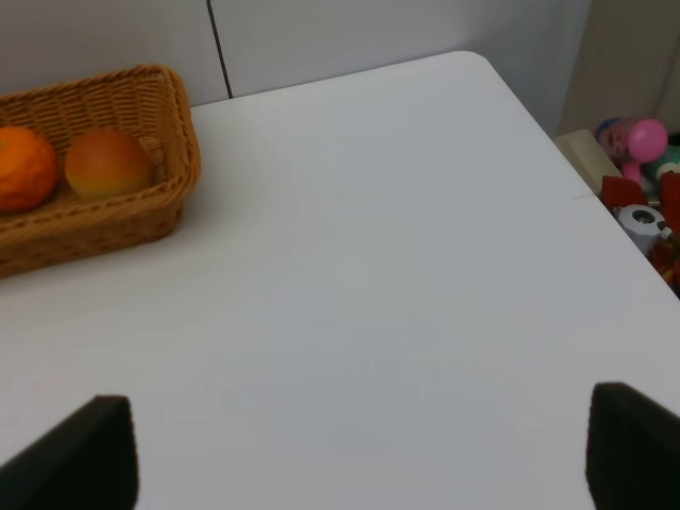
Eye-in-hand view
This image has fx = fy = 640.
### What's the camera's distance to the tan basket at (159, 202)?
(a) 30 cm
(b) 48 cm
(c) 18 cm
b

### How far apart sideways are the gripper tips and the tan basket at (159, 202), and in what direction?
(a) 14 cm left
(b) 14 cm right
a

